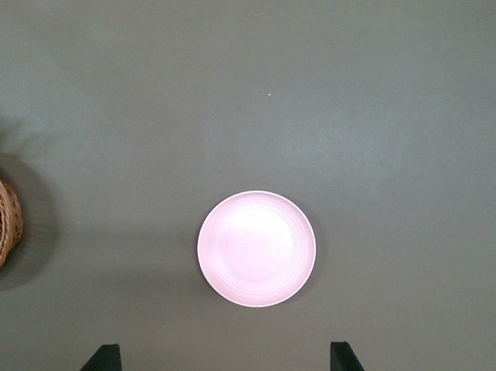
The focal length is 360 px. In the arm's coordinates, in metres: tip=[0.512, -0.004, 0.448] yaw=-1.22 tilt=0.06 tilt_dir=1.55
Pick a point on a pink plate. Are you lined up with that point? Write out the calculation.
Pink plate: pixel (257, 237)
Spot straight below the gripper: (256, 232)
Offset right in the picture ≈ 0.002 m
Offset up in the picture ≈ -0.009 m
Picture right, in the arm's axes = (cos(yaw), sin(yaw)) = (cos(-1.22), sin(-1.22)) = (0.344, -0.939)
Picture up, in the arm's axes = (-sin(yaw), cos(yaw)) = (0.939, 0.344)
Move = offset right × picture right + offset up × picture up = 0.002 × (0.344, -0.939) + (-0.009) × (0.939, 0.344) = (-0.008, -0.005) m
Target = tip + move = (0.512, -0.004) + (-0.008, -0.005) = (0.504, -0.009) m
Length of the move = √((-0.008)² + (-0.005)²) = 0.009 m
Lined up (within 0.02 m)? 0.009 < 0.02, so yes
